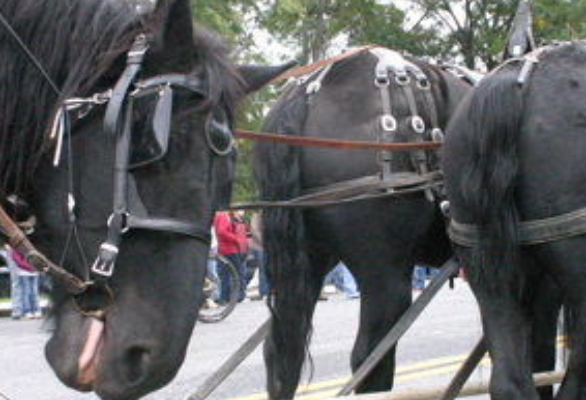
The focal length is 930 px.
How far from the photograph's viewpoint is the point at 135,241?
233cm

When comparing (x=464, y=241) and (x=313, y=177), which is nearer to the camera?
(x=464, y=241)

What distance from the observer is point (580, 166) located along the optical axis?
332cm

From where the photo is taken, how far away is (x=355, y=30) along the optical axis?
37.0 metres

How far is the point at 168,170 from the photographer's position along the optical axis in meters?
2.37

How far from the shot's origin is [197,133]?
2414mm

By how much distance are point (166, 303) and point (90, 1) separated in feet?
2.79

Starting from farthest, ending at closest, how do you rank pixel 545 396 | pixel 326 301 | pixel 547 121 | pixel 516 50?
pixel 326 301 > pixel 545 396 > pixel 516 50 > pixel 547 121

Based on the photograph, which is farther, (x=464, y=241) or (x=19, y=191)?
(x=464, y=241)

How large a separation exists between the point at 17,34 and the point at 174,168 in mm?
541

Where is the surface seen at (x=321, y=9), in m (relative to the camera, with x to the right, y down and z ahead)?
(1.10, -7.16, 35.64)

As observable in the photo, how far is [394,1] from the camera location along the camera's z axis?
121 ft

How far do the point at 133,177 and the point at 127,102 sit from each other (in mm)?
184

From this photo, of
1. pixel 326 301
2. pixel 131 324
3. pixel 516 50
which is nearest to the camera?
pixel 131 324

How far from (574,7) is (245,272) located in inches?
899

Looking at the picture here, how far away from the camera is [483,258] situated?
3.42 meters

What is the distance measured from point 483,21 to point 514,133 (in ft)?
112

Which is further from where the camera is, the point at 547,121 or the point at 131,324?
the point at 547,121

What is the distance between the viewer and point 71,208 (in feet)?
7.63

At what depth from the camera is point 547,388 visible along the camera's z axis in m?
5.16

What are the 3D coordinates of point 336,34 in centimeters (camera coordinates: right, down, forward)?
(171, -647, 3701)

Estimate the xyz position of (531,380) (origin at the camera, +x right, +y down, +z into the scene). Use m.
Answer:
(0.87, 0.66, 3.37)

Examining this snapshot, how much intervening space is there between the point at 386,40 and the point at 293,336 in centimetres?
3330
